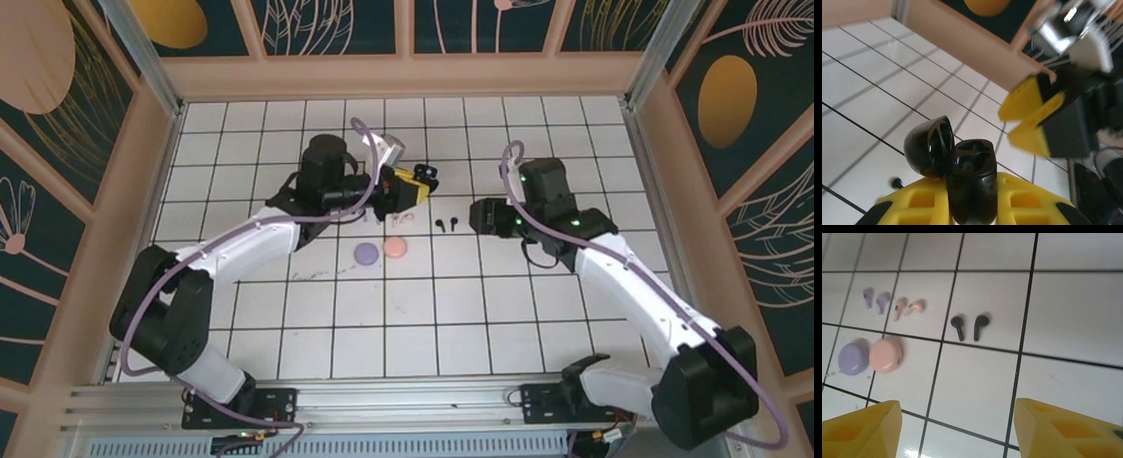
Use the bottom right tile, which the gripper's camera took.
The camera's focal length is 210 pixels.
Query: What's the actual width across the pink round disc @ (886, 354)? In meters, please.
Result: 0.048
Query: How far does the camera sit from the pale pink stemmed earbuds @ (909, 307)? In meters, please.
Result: 0.296
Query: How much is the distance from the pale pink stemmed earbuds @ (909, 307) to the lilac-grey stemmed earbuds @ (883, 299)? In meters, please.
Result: 0.056
